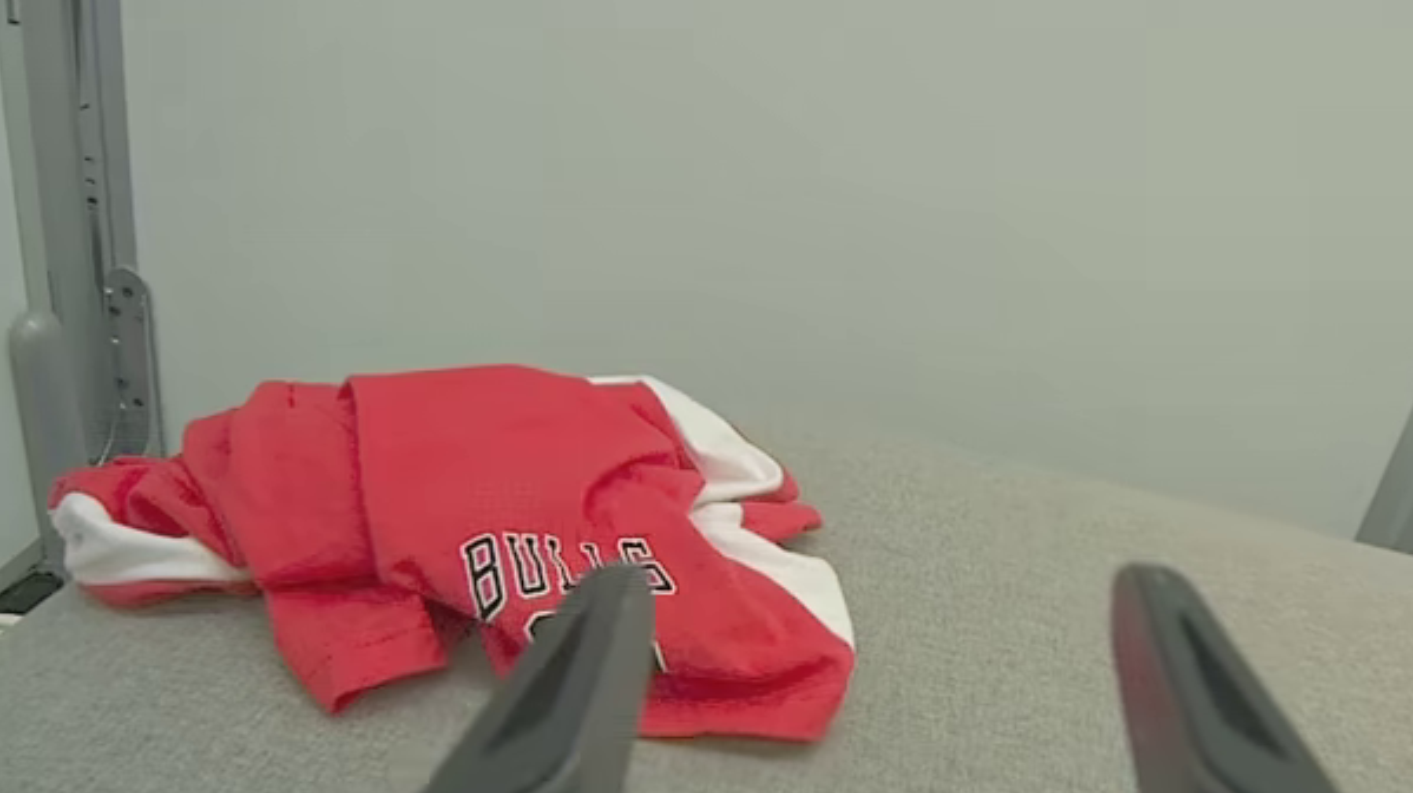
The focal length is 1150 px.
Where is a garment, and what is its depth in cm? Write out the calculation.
Position in the image: (388, 496)
Opposite edges: (51, 507), (832, 571)
Size in the image = √((832 − 51)² + (571 − 507)²) = 784 px
Actual size ≈ 24.9 cm
Distance from the camera = focal length × actual size / size in the image = 1150 × 24.9 / 784 = 36.5 cm
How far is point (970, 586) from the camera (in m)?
0.432
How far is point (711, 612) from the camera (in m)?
0.338
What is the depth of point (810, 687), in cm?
33.7
